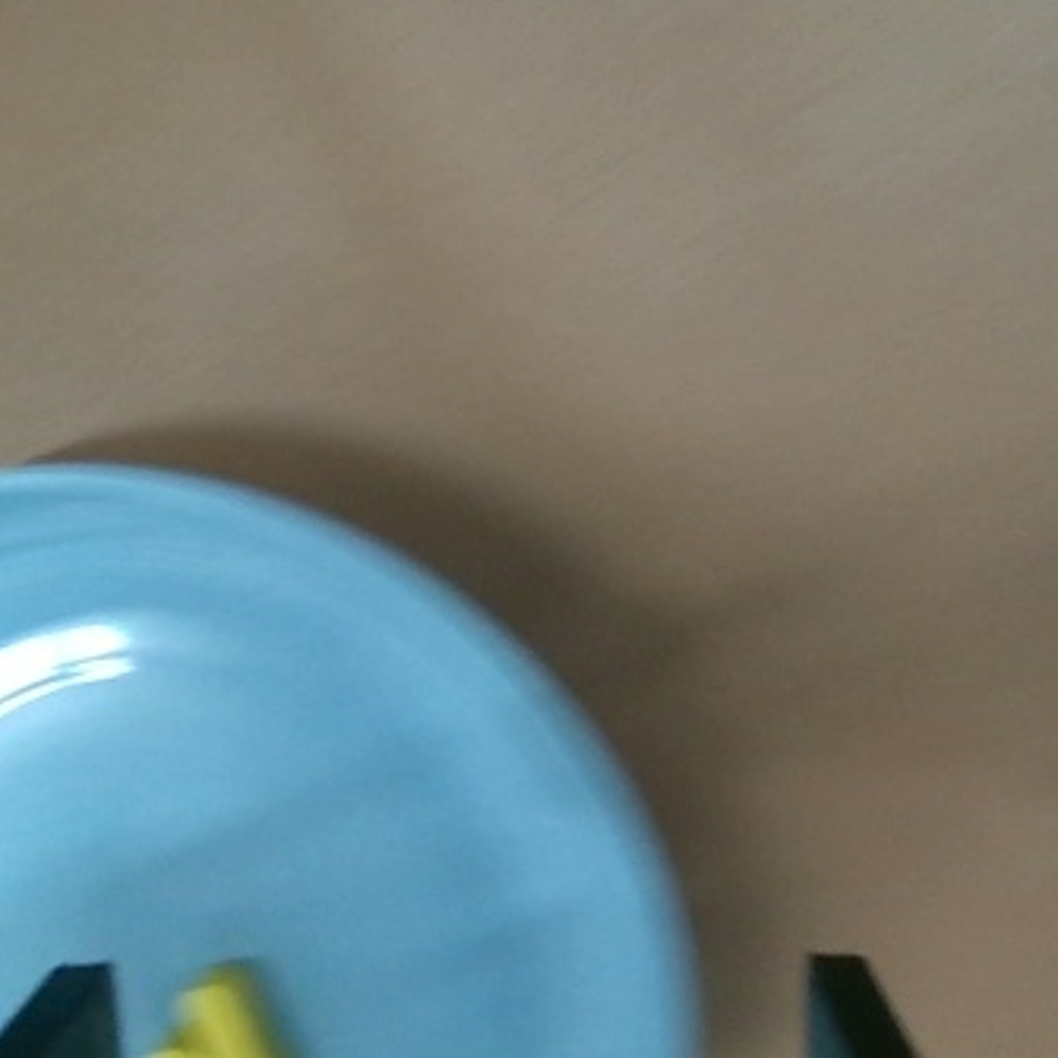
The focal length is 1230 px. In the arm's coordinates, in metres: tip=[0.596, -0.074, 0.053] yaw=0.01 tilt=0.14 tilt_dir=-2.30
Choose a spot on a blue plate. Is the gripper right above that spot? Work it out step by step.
Blue plate: pixel (17, 724)
Going straight down, the gripper lands at: (511, 826)
Gap right in the picture ≈ -0.091 m
Gap up in the picture ≈ 0.017 m
Picture right, in the arm's axes = (cos(yaw), sin(yaw)) = (cos(0.01), sin(0.01)) = (1.000, 0.010)
Picture up, in the arm's axes = (-sin(yaw), cos(yaw)) = (-0.010, 1.000)
Move = gap right · picture right + gap up · picture up = -0.091 · (1.000, 0.010) + 0.017 · (-0.010, 1.000) = (-0.091, 0.016) m
Target = tip + move = (0.596, -0.074) + (-0.091, 0.016) = (0.505, -0.058) m
Length of the move = √((-0.091)² + 0.016²) = 0.092 m
Lined up (within 0.02 m)? 0.092 ≥ 0.02, so no
